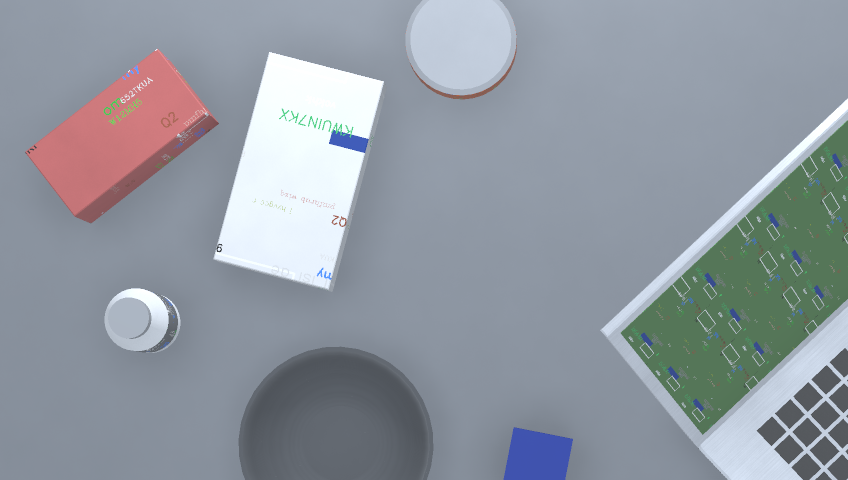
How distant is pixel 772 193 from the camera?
6.028 ft

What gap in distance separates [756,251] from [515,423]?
258 mm

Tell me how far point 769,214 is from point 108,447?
548 millimetres

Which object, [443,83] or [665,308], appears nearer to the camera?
[665,308]

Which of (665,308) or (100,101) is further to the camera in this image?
(100,101)

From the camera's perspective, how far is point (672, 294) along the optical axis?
1.842 metres

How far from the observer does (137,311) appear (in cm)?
192.5

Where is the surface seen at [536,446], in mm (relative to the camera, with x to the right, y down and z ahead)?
(84, 155, 1972)

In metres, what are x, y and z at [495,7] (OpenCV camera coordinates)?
(0.054, -0.177, 2.005)

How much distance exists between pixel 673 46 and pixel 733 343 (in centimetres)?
24.9

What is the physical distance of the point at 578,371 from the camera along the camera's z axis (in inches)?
79.50

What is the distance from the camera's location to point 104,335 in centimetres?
203.6

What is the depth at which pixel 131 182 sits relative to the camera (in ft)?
6.581

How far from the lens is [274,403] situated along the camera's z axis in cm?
200.5

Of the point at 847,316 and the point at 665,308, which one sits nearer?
the point at 665,308

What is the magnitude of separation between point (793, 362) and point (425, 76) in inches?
13.95

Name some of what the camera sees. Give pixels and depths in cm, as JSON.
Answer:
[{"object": "bottle", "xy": [142, 321], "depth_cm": 192.4}]

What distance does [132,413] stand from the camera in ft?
6.665
